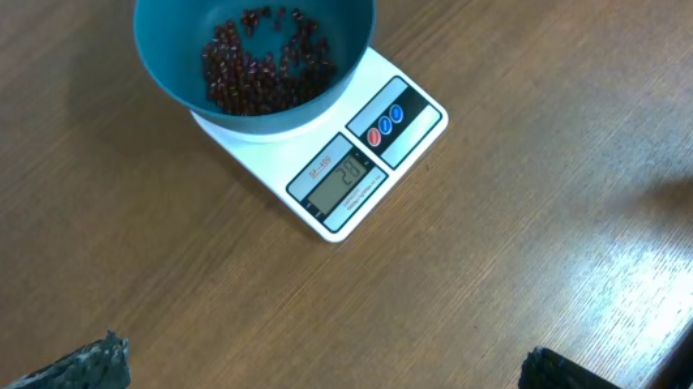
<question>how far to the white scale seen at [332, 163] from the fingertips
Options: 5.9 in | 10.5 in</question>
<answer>10.5 in</answer>
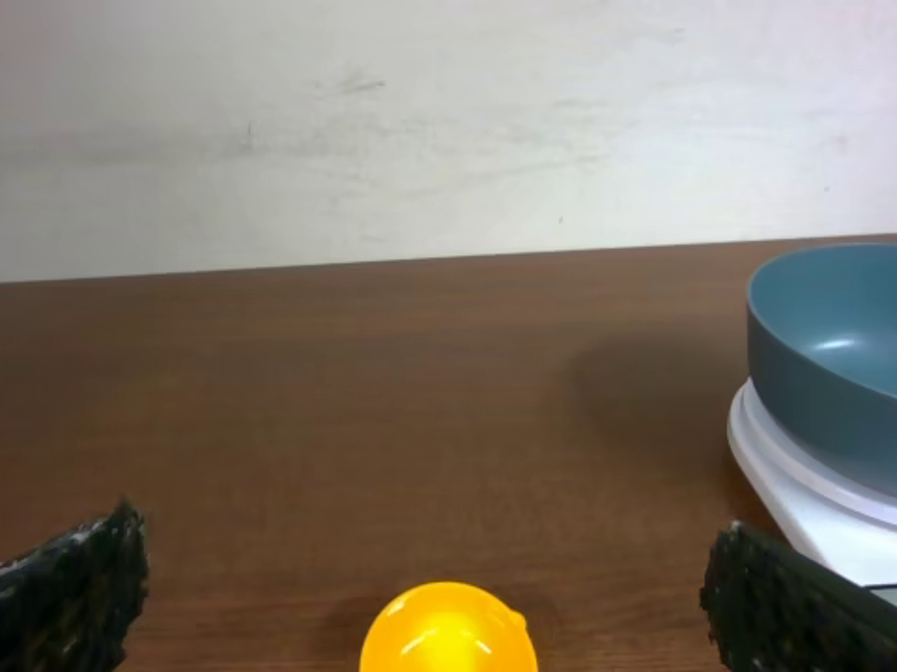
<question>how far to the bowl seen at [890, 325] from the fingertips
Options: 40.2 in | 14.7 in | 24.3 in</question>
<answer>14.7 in</answer>
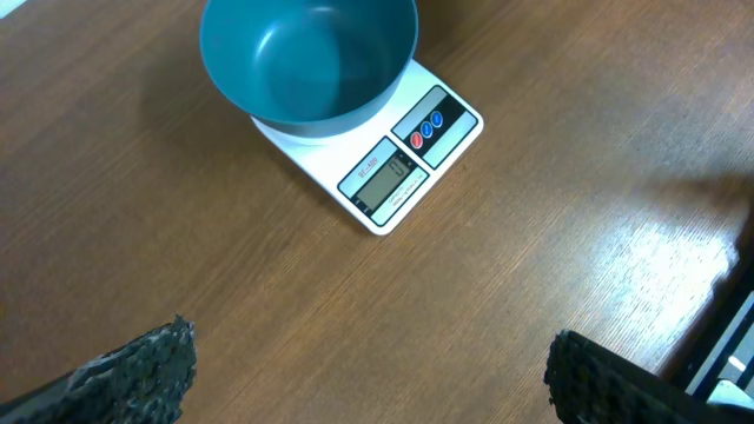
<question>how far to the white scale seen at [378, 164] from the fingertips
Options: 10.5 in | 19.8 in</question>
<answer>10.5 in</answer>
